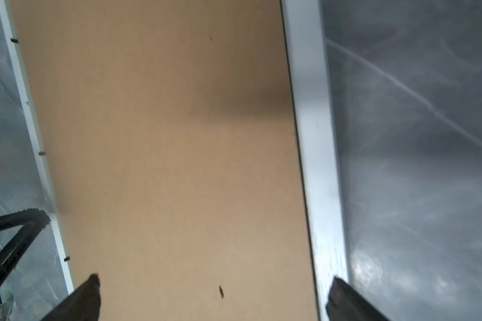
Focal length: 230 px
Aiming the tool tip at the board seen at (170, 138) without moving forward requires 0.03 metres to the left and 0.02 metres up.
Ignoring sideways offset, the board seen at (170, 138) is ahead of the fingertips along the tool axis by 0.12 metres.
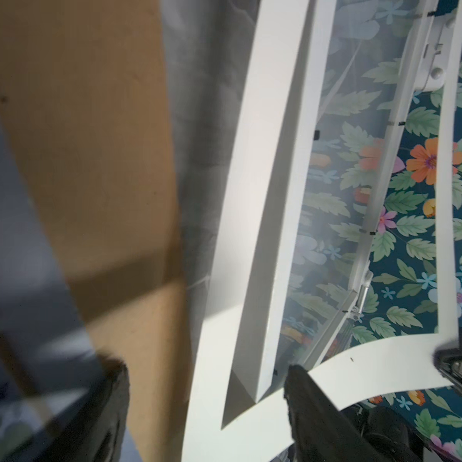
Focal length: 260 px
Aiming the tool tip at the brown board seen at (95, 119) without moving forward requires 0.03 metres to the left and 0.08 metres up.
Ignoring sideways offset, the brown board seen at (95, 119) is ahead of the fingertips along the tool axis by 0.01 metres.
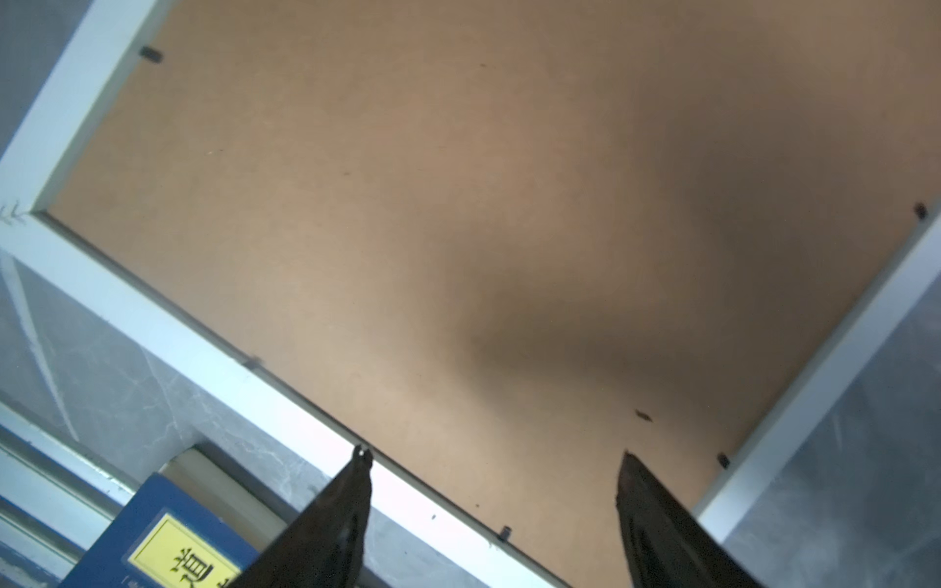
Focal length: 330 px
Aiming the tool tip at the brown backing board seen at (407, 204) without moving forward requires 0.03 metres to the left and 0.05 metres up.
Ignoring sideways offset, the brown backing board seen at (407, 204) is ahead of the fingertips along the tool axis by 0.08 metres.
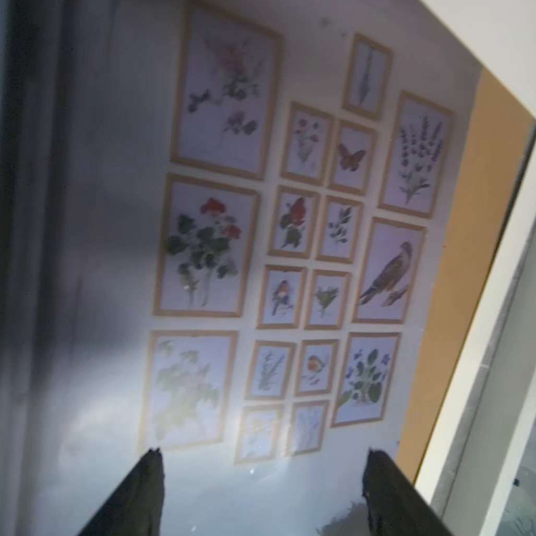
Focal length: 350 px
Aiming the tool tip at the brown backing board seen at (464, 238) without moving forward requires 0.11 metres to the right and 0.02 metres up.
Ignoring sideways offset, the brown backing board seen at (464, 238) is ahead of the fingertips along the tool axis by 0.12 metres.
